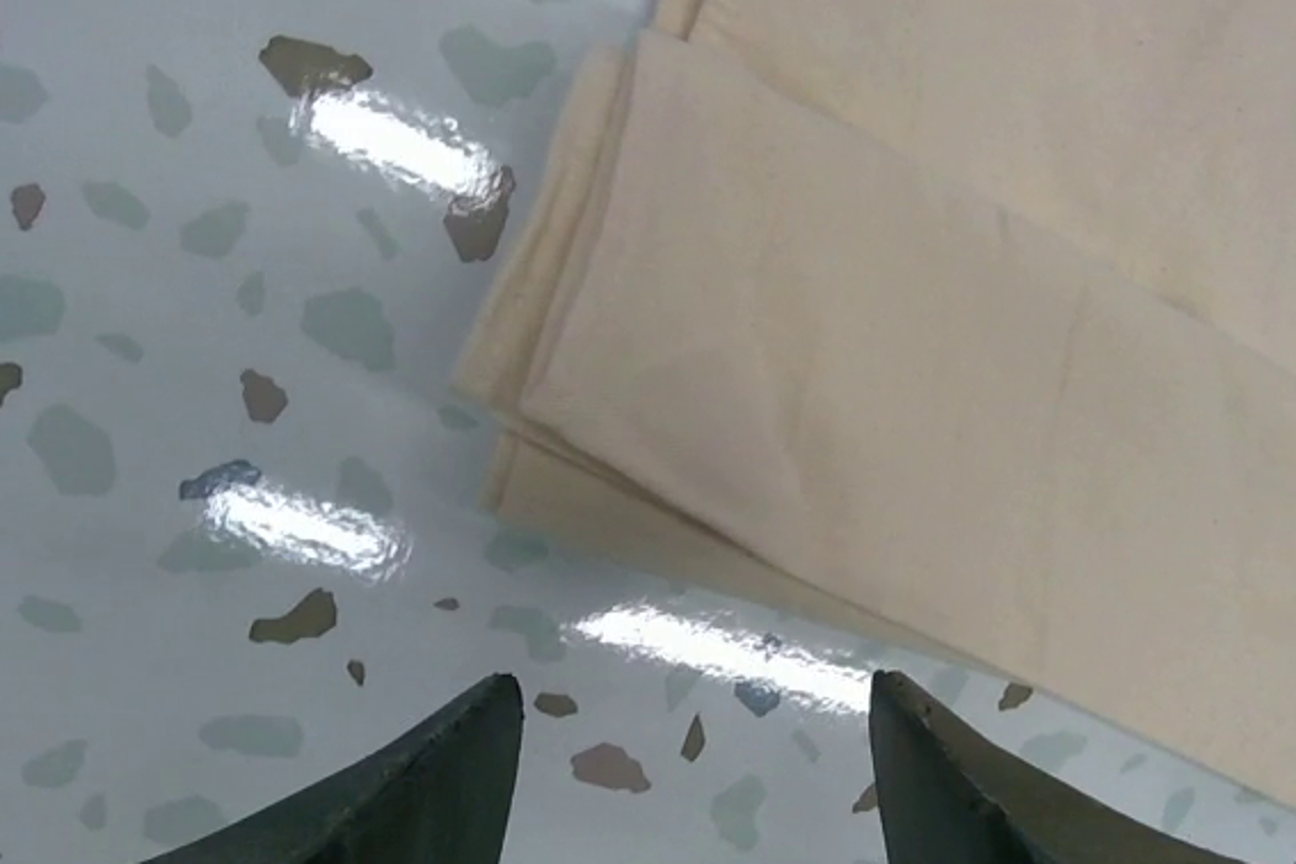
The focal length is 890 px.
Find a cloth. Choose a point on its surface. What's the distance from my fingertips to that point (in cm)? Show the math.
Where the fingertips would meet: at (696, 685), depth: about 14.8 cm
Cloth: at (952, 426), depth: about 22.2 cm
Ahead = object depth - fingertip depth = 22.2 - 14.8 = 7.4 cm
Right of the fingertips: about 5.9 cm
Down from the fingertips: about -5.2 cm
Total distance = sqrt(ahead^2 + right^2 + down^2) = sqrt(7.4^2 + 5.9^2 + (-5.2)^2) = 10.8 cm
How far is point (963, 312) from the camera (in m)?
0.216
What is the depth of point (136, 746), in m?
0.193
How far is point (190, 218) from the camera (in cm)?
17.3
